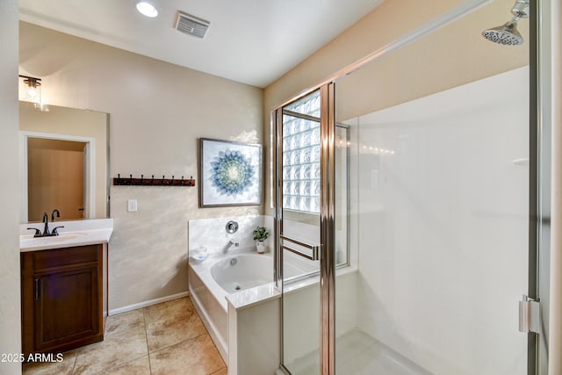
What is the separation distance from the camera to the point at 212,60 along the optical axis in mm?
2414

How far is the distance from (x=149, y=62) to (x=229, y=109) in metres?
0.94

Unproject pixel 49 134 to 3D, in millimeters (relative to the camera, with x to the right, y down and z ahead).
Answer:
(-2049, -467, 1973)

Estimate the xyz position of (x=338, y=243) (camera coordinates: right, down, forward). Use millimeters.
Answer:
(387, 378, 1498)

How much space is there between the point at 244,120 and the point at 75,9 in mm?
1737

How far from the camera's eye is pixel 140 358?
1652mm

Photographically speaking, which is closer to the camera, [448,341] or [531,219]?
[531,219]

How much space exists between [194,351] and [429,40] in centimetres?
264

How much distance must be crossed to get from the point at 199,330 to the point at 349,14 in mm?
2954

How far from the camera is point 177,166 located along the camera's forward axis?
253 cm

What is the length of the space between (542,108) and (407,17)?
1267mm

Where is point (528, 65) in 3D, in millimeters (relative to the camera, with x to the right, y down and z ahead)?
(909, -449, 819)

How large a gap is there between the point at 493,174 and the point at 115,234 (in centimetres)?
301

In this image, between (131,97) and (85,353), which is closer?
(85,353)

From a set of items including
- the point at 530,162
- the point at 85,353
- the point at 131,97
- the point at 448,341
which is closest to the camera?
the point at 530,162

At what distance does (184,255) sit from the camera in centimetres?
258

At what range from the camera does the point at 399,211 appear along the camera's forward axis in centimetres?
156

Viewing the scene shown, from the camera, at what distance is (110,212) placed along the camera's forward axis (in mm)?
2205

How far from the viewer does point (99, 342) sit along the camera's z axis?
1.80 metres

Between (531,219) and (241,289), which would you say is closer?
(531,219)

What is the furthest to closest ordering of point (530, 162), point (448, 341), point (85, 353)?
point (85, 353) > point (448, 341) > point (530, 162)

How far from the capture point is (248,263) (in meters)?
2.79

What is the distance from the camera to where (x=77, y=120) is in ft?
6.82
